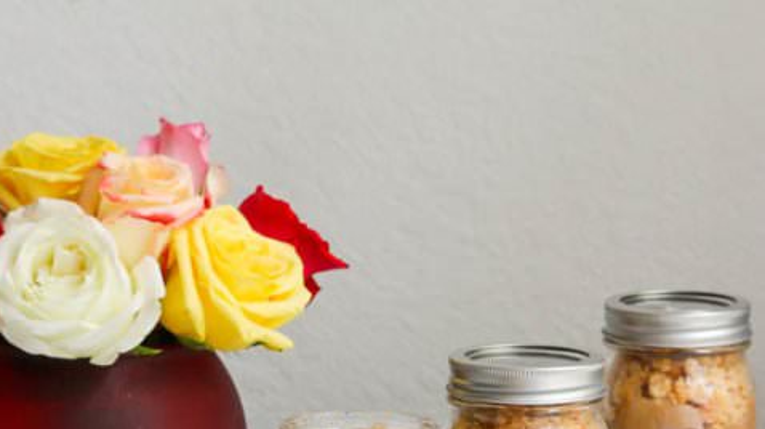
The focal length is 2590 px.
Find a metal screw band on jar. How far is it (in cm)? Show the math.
Location: (525, 375)
Edges: (452, 375), (604, 376)
Size in the image = sqrt((604 - 452)^2 + (376 - 375)^2) = 152 px
True size: about 7.0 cm
Distance = focal length * true size / size in the image = 2590 * 7.0 / 152 = 119.3 cm
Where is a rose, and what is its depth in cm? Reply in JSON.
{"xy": [68, 287], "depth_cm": 118.7}
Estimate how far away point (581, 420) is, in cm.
120.7
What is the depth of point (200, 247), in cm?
121.0
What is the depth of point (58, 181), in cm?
123.7
